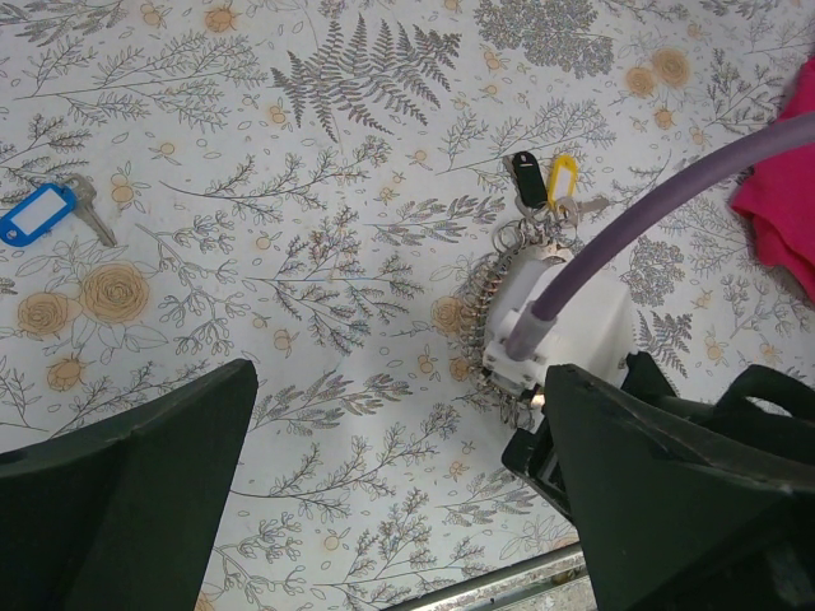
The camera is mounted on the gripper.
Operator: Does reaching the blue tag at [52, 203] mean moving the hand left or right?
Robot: Left.
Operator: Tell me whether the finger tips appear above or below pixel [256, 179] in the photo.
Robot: Below.
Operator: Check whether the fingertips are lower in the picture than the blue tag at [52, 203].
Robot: Yes.
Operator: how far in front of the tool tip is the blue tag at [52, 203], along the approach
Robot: Approx. 0.167 metres.
